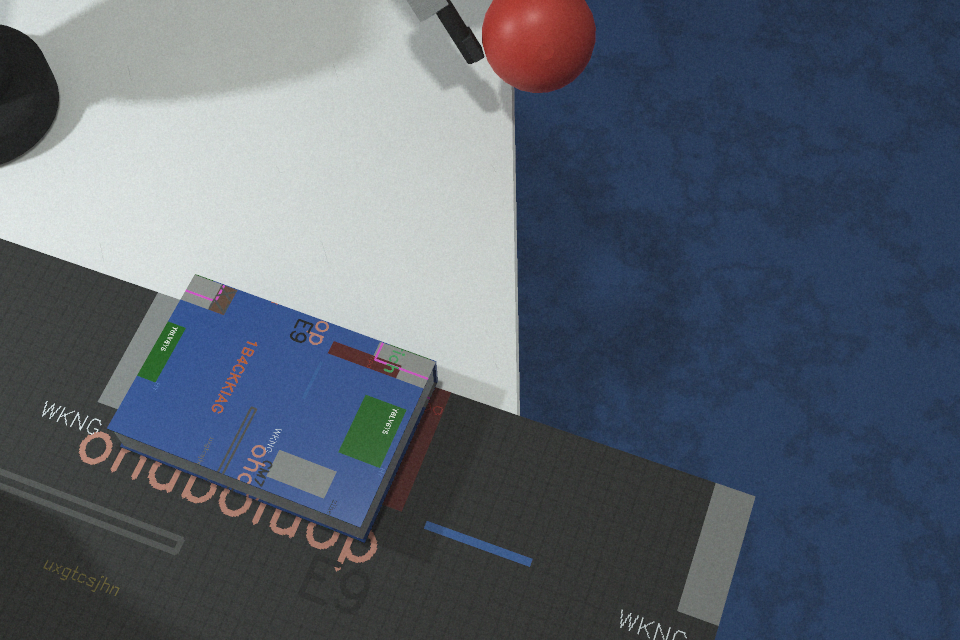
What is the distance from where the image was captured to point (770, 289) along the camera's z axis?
69.02 inches

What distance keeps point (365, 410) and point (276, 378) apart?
0.062 m

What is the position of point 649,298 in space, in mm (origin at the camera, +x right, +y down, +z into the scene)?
(237, -30, 1747)

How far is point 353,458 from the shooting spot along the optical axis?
2.534 feet

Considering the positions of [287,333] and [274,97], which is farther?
[274,97]

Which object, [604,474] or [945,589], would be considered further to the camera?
[945,589]

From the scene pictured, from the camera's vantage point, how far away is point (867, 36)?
6.413 feet

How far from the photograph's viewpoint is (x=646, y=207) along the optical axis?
5.953ft

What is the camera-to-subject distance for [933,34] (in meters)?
1.956

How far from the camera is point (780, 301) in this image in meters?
1.744

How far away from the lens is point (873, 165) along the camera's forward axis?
6.057ft

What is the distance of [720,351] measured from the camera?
5.610 ft

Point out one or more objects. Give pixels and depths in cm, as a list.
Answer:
- book [277, 406]: 78.8 cm

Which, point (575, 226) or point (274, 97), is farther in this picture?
point (575, 226)

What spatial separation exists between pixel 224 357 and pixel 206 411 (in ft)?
0.126

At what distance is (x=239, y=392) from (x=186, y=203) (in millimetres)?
176

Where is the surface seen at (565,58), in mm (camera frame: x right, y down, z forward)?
(57, -173, 828)

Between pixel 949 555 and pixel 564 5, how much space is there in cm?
105.9
